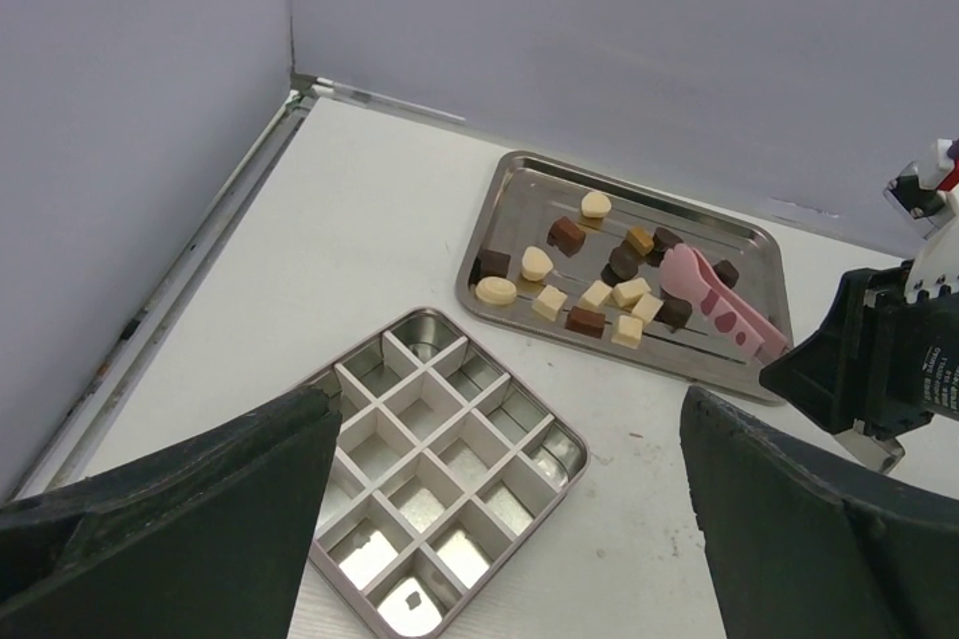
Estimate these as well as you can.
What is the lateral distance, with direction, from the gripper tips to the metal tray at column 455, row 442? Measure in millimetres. left 47
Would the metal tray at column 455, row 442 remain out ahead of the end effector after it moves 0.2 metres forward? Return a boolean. False
